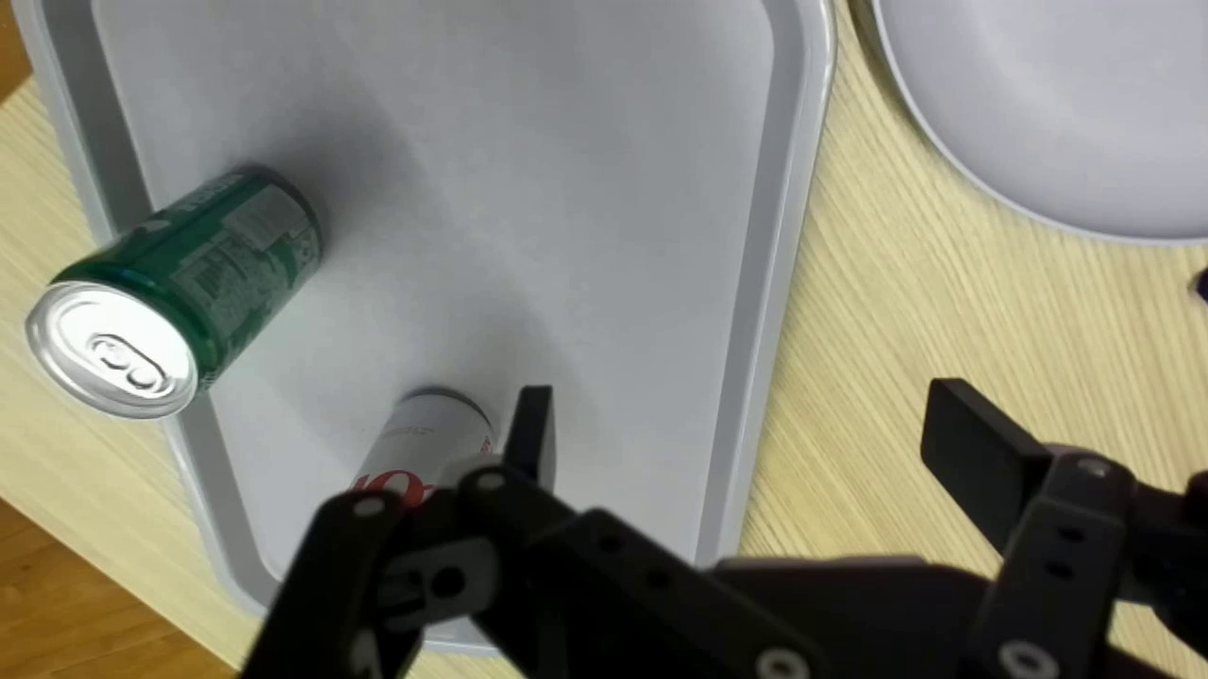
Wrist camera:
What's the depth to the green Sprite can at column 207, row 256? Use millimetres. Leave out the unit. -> 237
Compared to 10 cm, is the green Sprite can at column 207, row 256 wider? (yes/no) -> no
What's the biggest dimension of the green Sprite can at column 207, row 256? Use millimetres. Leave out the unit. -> 110
